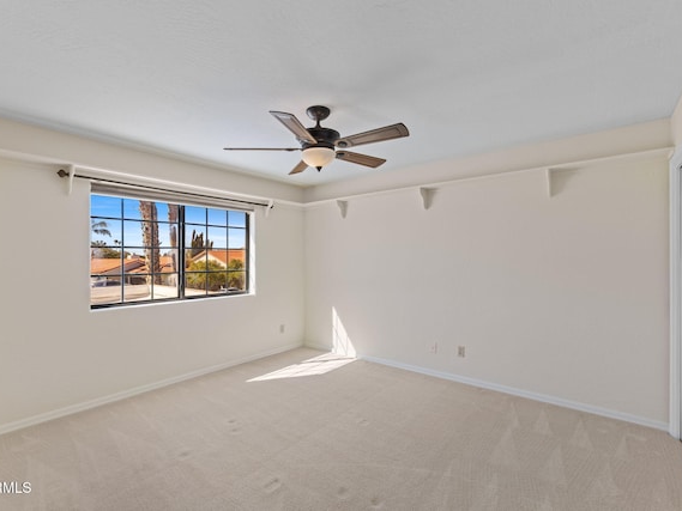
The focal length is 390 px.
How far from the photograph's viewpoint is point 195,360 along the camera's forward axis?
13.5 ft

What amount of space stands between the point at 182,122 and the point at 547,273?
332 centimetres

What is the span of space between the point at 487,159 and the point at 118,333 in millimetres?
3859

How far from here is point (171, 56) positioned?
208 cm

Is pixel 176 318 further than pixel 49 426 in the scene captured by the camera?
Yes

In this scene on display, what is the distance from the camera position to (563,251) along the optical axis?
3447 millimetres

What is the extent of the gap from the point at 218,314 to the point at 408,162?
2684mm

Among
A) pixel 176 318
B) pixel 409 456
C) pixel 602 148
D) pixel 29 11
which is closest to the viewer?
pixel 29 11

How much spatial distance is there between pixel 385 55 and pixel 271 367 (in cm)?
343

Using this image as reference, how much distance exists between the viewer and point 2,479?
7.55ft

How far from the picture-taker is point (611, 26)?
76.5 inches

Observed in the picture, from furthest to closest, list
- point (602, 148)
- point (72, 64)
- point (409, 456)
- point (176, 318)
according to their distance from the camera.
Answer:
point (176, 318) > point (602, 148) > point (409, 456) > point (72, 64)

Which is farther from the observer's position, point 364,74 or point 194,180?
point 194,180

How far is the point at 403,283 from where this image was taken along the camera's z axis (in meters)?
4.44

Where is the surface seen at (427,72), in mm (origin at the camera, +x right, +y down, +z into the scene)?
(500, -1069, 2293)

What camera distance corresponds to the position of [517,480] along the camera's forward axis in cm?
238

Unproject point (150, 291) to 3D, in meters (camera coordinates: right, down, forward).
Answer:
(-1.97, 0.37, 3.96)

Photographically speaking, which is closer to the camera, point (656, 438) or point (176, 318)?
point (656, 438)

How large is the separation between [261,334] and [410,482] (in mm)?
2896

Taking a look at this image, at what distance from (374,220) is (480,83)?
2376 mm

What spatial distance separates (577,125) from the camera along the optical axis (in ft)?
10.4

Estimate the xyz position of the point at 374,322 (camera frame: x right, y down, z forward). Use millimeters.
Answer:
(396, 802, 4684)

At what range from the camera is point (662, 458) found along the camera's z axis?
8.58ft
